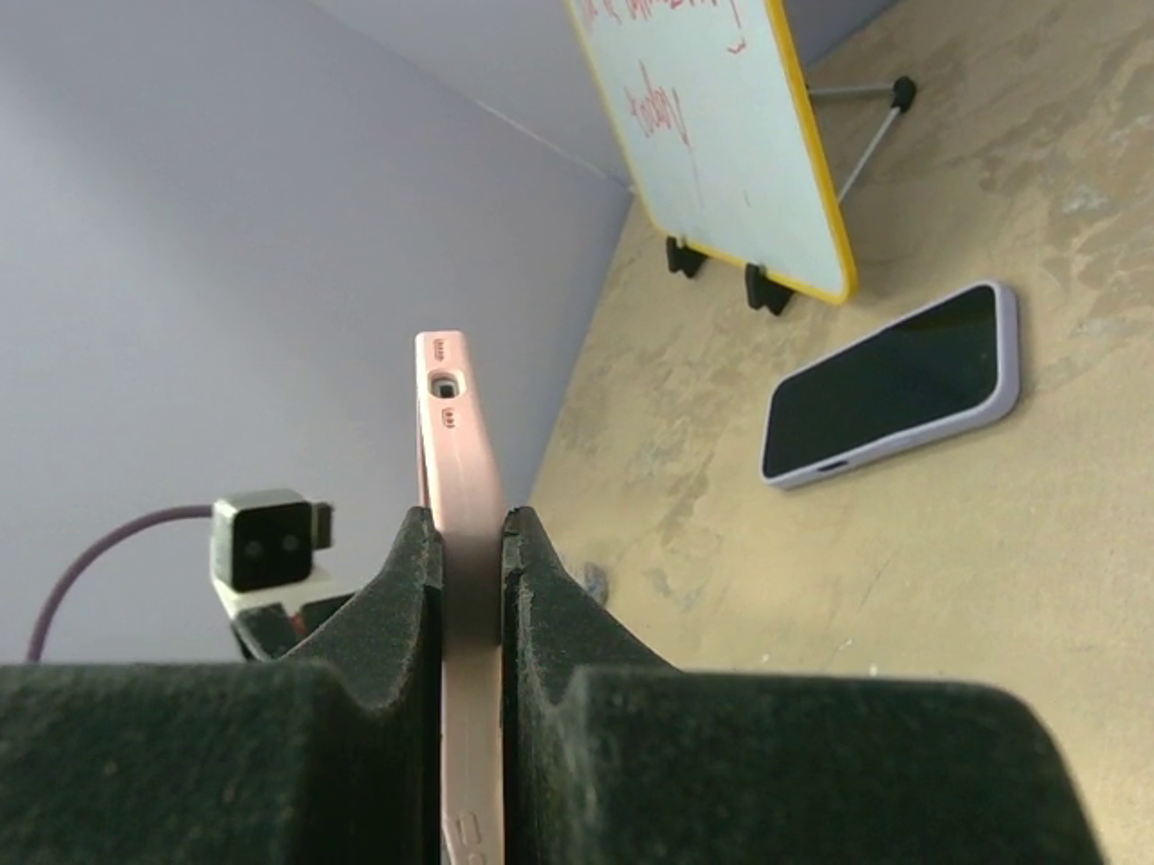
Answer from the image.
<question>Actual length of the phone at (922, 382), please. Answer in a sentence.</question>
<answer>The span of the phone at (922, 382) along its longest direction is 14.8 centimetres.</answer>
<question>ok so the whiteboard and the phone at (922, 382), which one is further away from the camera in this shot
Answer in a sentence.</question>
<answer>Of the whiteboard and the phone at (922, 382), the one with the larger depth is the whiteboard.</answer>
